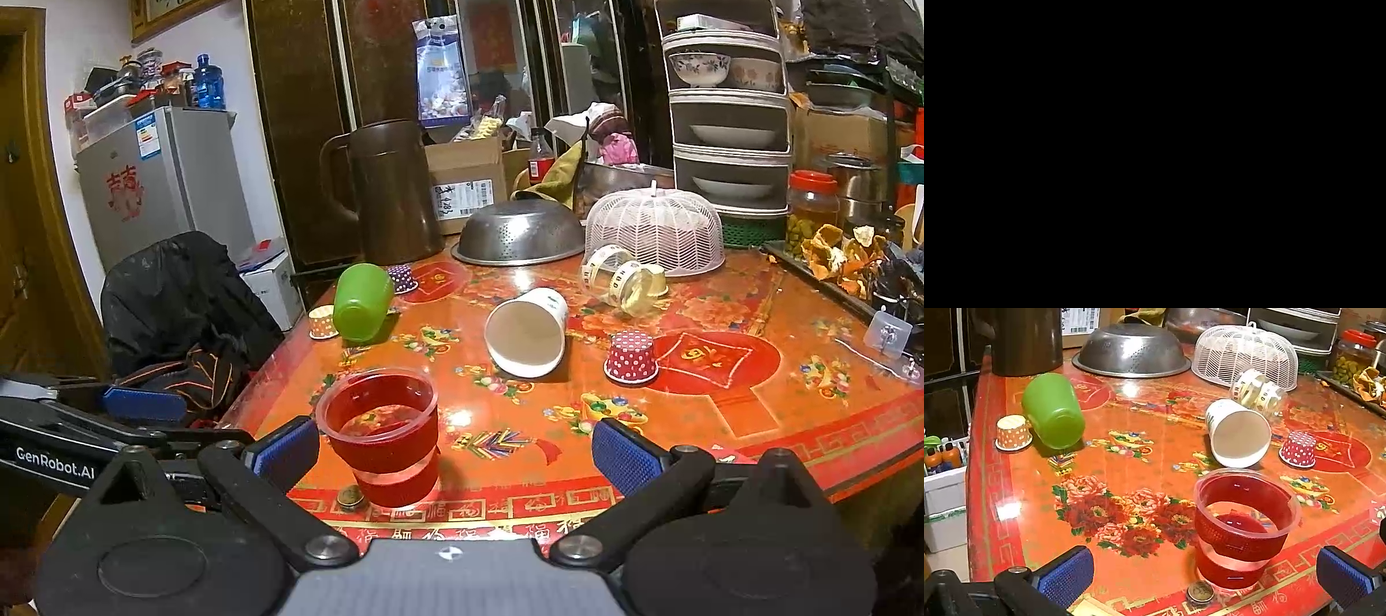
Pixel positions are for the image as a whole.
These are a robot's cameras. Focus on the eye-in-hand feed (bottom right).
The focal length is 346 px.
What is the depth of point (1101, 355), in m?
0.637
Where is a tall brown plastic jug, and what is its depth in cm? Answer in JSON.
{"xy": [1020, 308], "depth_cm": 52.8}
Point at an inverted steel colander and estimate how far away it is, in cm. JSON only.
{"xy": [1130, 351], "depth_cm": 63.6}
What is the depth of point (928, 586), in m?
0.071
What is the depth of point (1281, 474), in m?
0.423
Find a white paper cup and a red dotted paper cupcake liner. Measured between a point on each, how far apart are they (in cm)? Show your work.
White paper cup: pixel (1238, 432), depth ~ 39.2 cm
Red dotted paper cupcake liner: pixel (1299, 448), depth ~ 42.6 cm
Gap in the image plane ~ 8.3 cm
Depth gap = 42.6 - 39.2 = 3.4 cm
Distance = sqrt(gap in the image plane**2 + depth gap**2) = sqrt(8.3**2 + 3.4**2) = 9.0 cm
